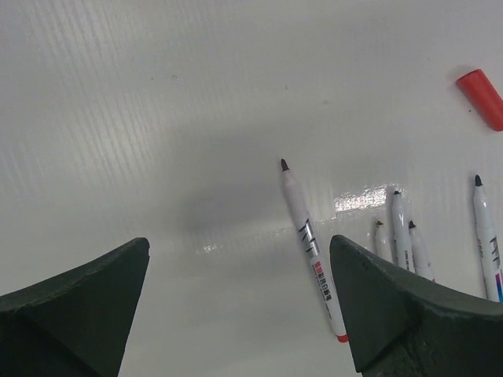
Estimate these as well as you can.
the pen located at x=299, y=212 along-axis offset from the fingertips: 4 centimetres.
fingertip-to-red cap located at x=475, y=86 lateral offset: Right by 13 centimetres.
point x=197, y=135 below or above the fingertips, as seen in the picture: Above.
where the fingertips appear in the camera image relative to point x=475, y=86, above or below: Below.
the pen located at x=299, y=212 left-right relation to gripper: Right.
